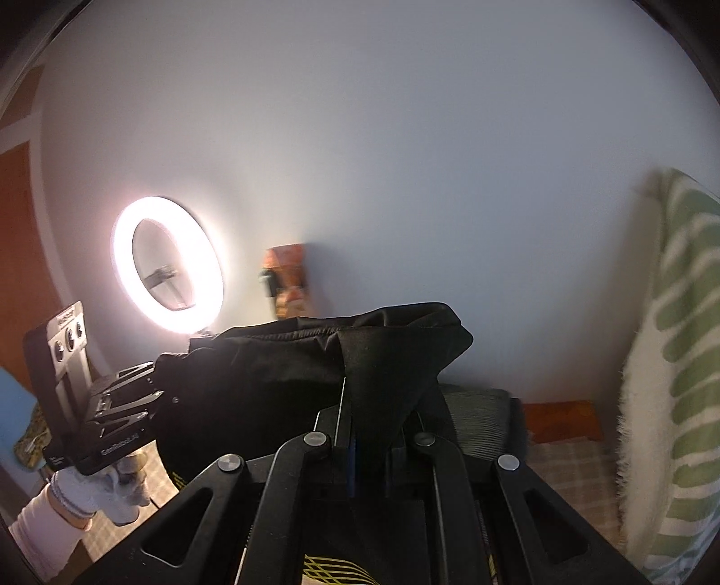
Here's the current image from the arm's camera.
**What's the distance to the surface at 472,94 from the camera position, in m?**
0.203

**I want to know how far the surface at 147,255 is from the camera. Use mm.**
386

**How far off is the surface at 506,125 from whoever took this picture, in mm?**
215

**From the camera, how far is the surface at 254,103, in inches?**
9.5

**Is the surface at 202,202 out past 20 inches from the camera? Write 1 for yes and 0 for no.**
0

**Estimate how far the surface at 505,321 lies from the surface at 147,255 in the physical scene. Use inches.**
23.8

